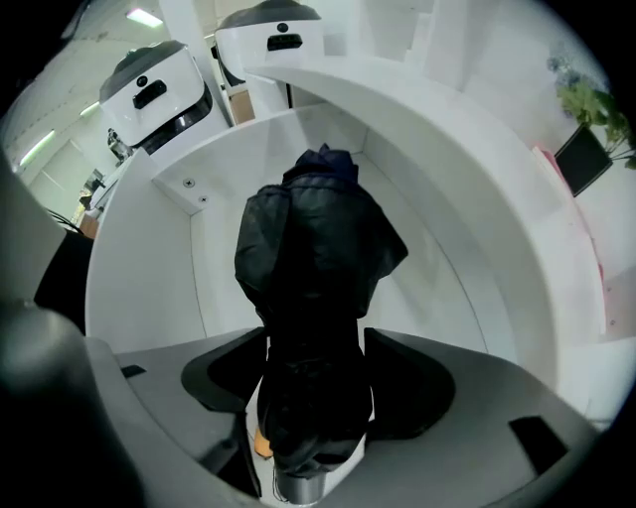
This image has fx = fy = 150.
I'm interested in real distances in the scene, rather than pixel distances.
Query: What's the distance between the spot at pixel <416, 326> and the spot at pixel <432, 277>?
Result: 6.3 cm
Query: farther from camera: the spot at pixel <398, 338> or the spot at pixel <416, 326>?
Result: the spot at pixel <416, 326>
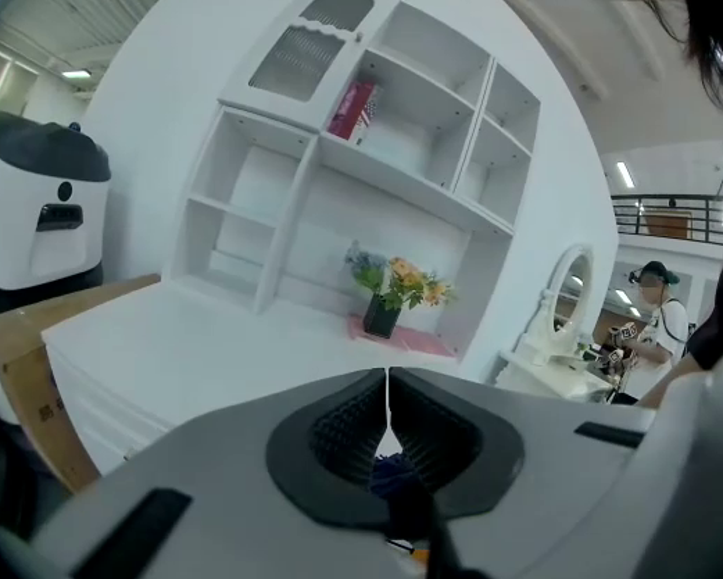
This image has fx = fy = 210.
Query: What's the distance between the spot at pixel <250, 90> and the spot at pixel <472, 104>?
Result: 68.2 cm
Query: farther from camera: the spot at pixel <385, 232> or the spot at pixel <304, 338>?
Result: the spot at pixel <385, 232>
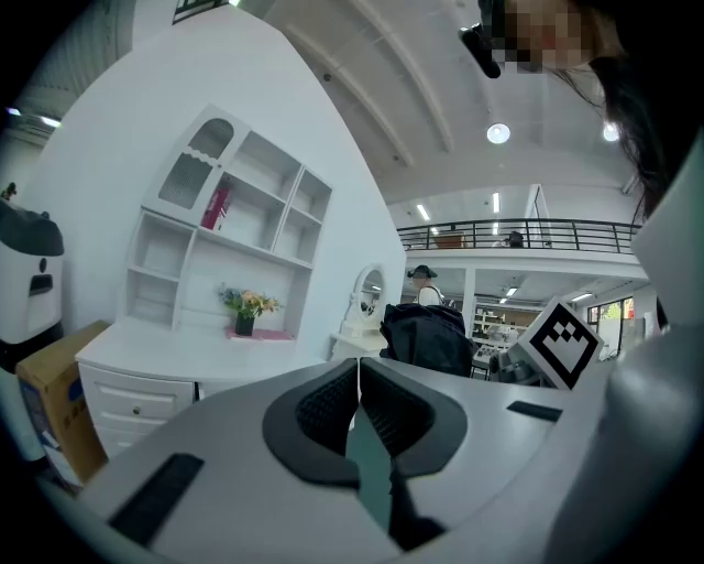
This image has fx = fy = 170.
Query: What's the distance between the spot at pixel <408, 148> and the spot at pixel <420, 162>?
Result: 68.3 cm
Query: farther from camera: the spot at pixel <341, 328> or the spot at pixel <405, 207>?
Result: the spot at pixel <405, 207>
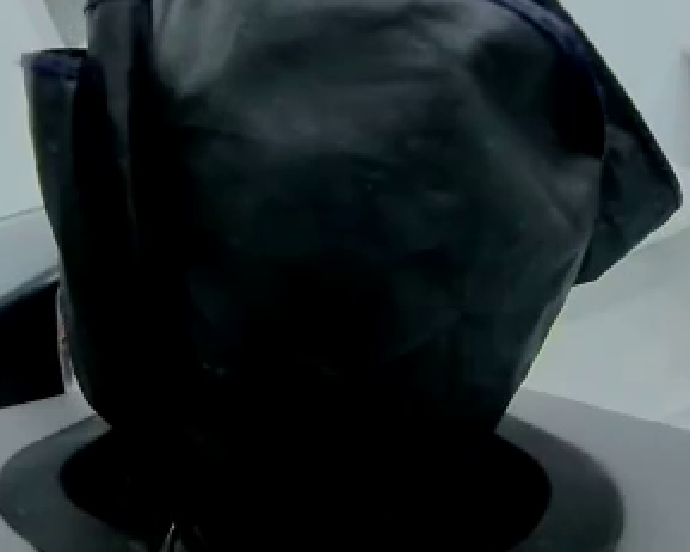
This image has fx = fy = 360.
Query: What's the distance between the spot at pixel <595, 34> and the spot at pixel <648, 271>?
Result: 44.4 cm
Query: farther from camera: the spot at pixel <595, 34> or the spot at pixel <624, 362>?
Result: the spot at pixel <595, 34>
